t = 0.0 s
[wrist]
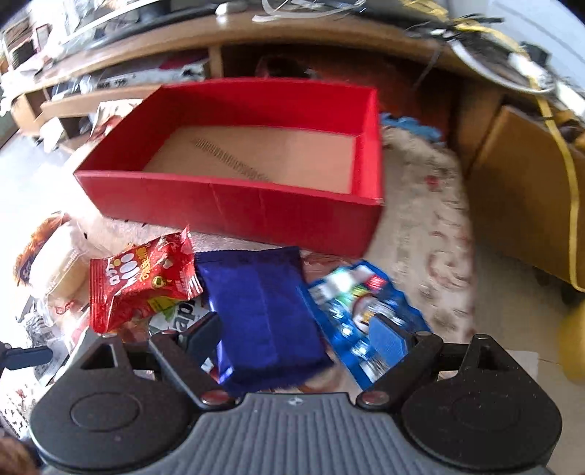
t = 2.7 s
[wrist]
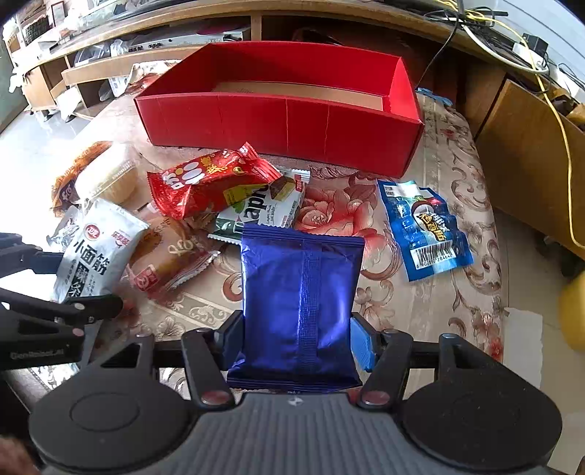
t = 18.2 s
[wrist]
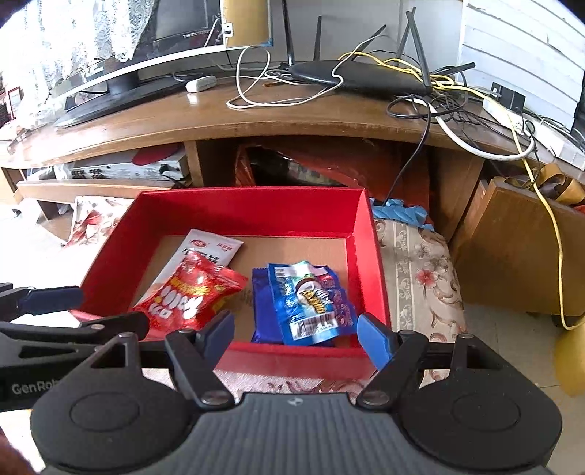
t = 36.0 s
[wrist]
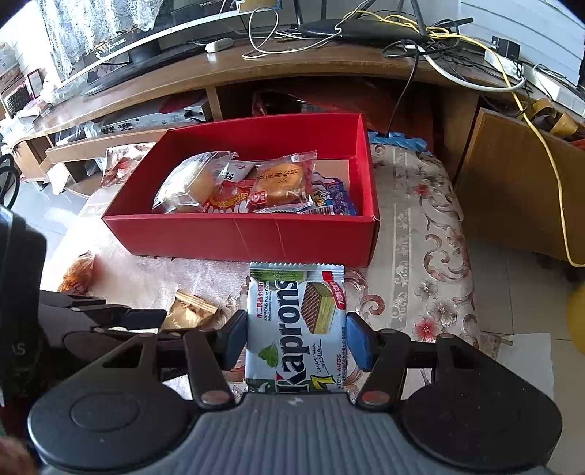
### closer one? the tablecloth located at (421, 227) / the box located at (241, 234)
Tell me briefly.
Closer: the box

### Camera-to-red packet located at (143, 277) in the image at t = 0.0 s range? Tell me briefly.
Approximately 17.2 cm.

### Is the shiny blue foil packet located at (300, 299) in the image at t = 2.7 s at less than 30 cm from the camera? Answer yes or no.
Yes

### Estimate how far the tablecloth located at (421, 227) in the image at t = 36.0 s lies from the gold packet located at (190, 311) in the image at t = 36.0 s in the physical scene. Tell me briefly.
Approximately 25.1 cm.

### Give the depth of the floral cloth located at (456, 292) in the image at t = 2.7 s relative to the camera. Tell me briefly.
It's roughly 19.0 cm from the lens.

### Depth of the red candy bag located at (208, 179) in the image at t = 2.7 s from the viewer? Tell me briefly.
I'd estimate 18.7 cm.

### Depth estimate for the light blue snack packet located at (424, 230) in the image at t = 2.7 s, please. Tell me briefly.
Close to 20.0 cm.

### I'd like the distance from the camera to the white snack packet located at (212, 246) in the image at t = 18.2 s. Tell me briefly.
30.4 cm or so.

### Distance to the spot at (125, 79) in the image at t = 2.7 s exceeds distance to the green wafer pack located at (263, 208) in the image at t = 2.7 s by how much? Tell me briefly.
Approximately 34.6 cm.

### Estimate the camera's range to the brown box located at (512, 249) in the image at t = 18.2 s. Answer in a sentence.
The brown box located at (512, 249) in the image at t = 18.2 s sits about 29.8 cm away.

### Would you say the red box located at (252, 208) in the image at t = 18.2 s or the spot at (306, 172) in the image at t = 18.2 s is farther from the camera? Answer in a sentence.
I'd go with the spot at (306, 172) in the image at t = 18.2 s.

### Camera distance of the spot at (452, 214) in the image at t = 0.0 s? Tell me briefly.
Around 24.0 cm.

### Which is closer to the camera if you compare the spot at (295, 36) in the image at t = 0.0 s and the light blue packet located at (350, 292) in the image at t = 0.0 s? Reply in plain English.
Looks like the light blue packet located at (350, 292) in the image at t = 0.0 s.

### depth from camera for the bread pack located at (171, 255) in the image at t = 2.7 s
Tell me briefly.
It's 18.0 cm away.

